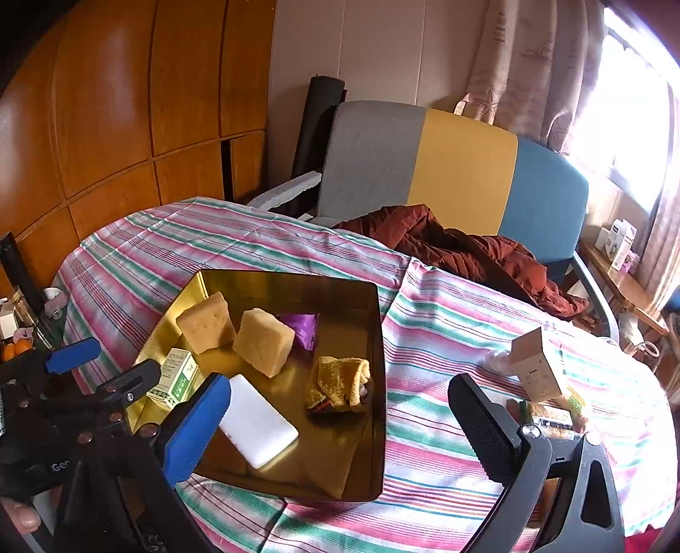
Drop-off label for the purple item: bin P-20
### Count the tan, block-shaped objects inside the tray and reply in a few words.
Two tan blocks.

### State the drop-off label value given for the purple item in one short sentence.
The purple item should go to bin P-20.

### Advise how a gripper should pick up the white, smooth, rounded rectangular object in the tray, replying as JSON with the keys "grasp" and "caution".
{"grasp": "close the jaws across its narrower width, near the middle", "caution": "use gentle, even pressure because the smooth surface may slip"}

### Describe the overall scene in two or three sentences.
A gold tray holding several small items rests on a striped cloth, with black gripper parts in the foreground. Behind it are a chair with grey, yellow and blue sections and a crumpled dark red-brown cloth. Wood panelling lines the left side, and a bright curtained window is on the right.

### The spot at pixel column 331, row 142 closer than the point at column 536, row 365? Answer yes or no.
No

